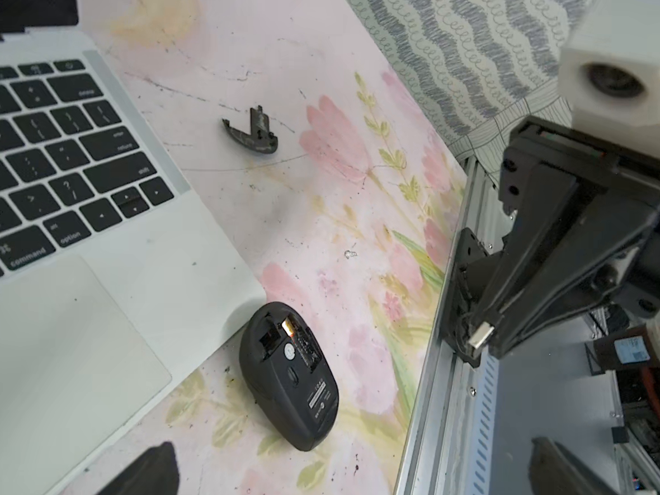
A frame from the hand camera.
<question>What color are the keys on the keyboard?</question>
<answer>The keys are black.</answer>
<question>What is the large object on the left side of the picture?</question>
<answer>It is an open laptop.</answer>
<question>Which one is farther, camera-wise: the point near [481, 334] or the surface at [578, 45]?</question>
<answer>point near [481, 334]</answer>
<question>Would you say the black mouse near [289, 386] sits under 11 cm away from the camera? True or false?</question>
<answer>False.</answer>
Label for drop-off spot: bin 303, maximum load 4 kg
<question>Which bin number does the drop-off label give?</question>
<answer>Bin 303</answer>
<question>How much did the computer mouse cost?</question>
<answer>Can't tell from the photo.</answer>
